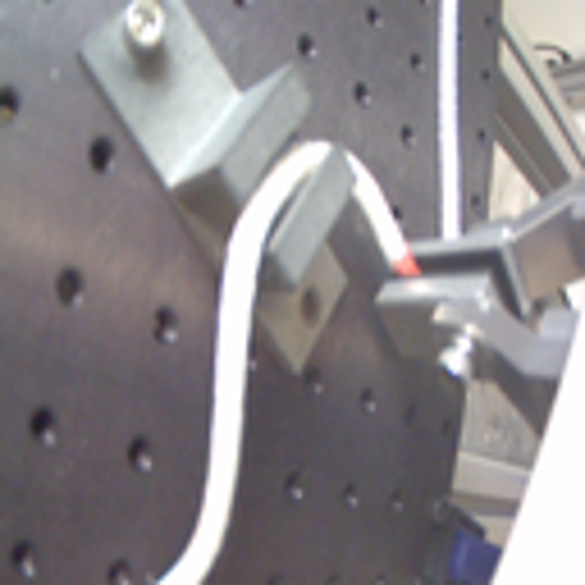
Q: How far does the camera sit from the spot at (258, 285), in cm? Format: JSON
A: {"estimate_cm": 12.7}
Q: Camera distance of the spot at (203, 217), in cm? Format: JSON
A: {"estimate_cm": 11.6}
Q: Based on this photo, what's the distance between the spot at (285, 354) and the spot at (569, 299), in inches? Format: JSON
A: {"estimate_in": 11.5}
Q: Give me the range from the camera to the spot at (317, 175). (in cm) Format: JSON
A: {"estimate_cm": 10.9}
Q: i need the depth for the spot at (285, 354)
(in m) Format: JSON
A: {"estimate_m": 0.134}
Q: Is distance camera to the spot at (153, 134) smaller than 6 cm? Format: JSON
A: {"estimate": false}
